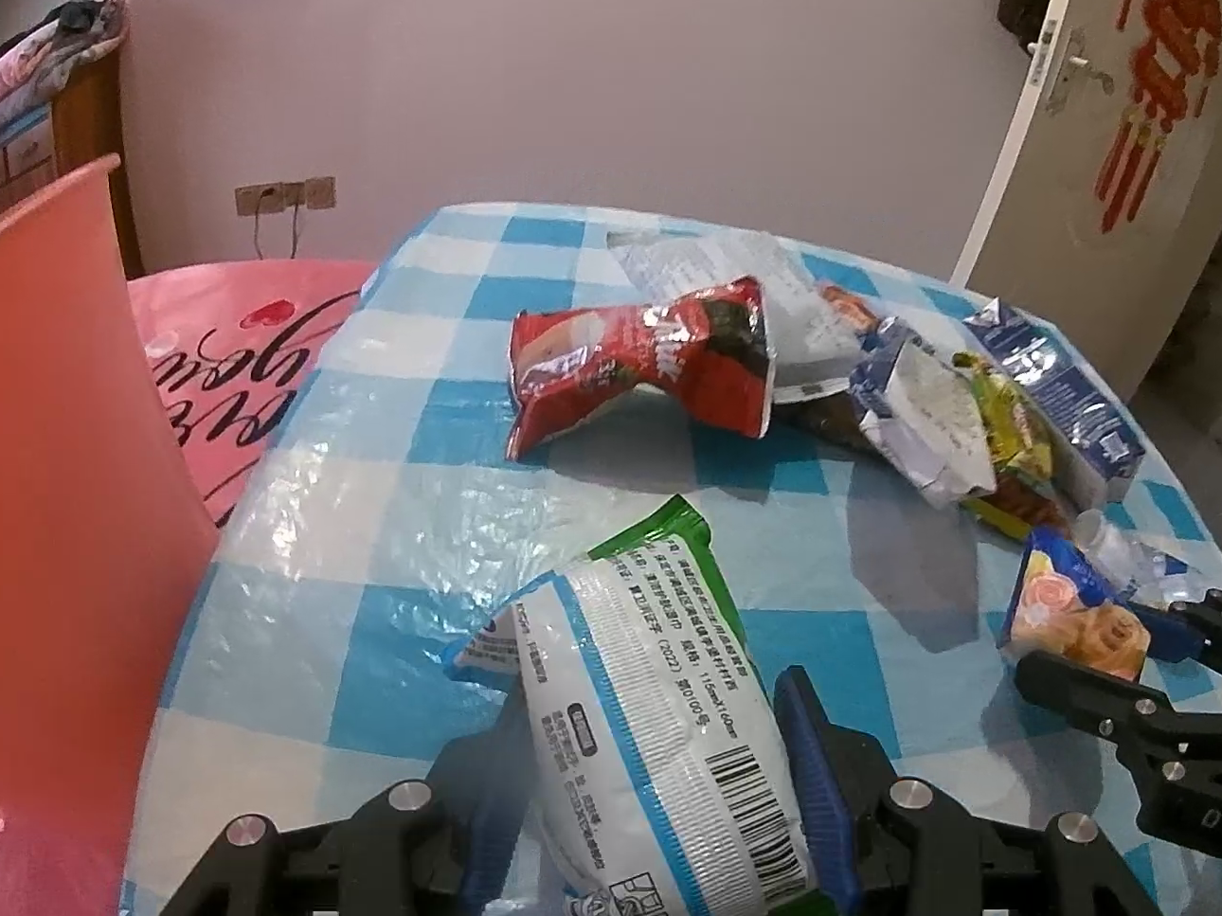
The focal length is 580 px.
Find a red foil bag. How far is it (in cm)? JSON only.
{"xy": [698, 348], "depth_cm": 21.0}
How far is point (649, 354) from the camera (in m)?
0.21
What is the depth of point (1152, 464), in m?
0.34
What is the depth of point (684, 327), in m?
0.21
